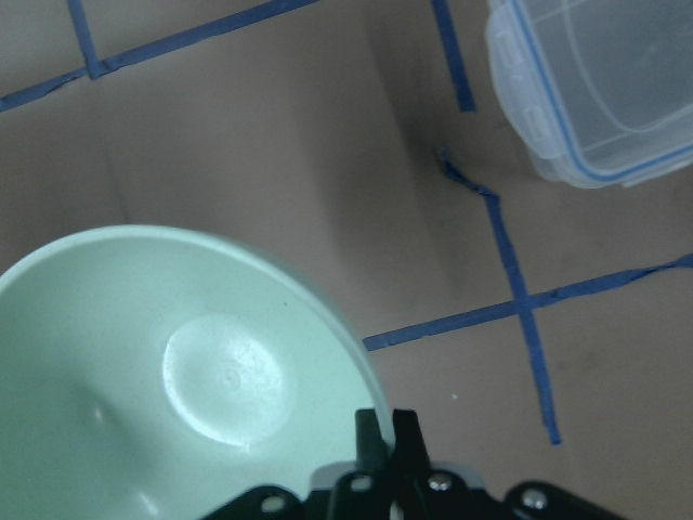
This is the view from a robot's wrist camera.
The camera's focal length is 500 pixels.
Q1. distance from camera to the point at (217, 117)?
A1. Approximately 13.7 inches.

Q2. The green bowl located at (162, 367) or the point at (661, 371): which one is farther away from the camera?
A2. The point at (661, 371) is more distant.

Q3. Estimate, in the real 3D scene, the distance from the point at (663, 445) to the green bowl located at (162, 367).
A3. About 13.1 inches apart.

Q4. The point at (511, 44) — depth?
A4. Close to 10.4 inches.

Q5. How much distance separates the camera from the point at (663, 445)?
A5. I'd say 13.4 inches.

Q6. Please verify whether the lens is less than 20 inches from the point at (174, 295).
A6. yep

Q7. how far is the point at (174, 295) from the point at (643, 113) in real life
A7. approx 11.9 inches

